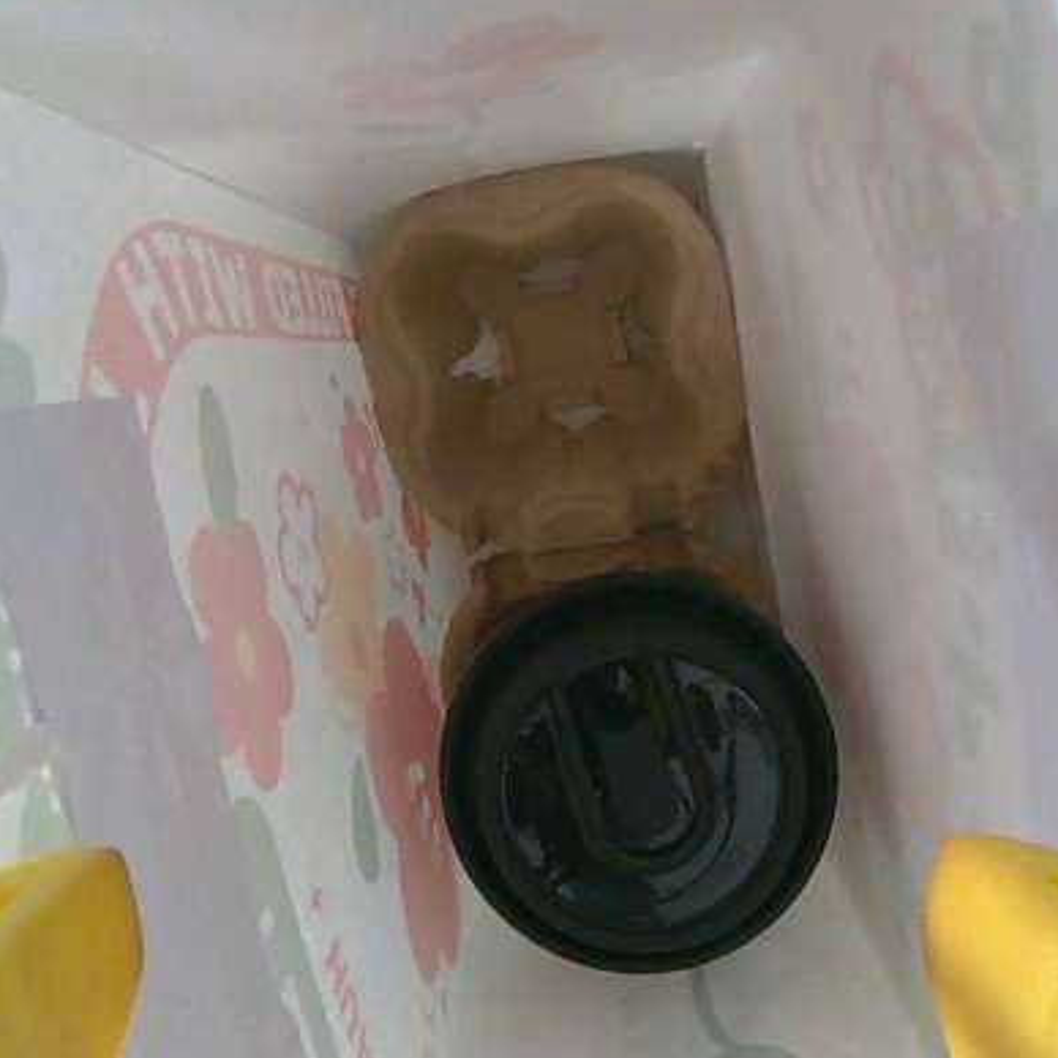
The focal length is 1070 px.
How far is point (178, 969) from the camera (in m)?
0.133
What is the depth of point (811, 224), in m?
0.194
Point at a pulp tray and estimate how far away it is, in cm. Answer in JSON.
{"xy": [533, 355], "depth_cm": 34.0}
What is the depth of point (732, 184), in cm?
26.0
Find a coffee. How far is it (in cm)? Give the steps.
Position in the image: (639, 770)
Edge pixels: (639, 573), (639, 972)
Size in the image = 972 - 573 = 399 px
Real size ≈ 8.7 cm
Depth = focal length · real size / size in the image = 1070 · 8.7 / 399 = 23.3 cm
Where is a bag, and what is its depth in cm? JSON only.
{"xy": [928, 164], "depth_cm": 12.9}
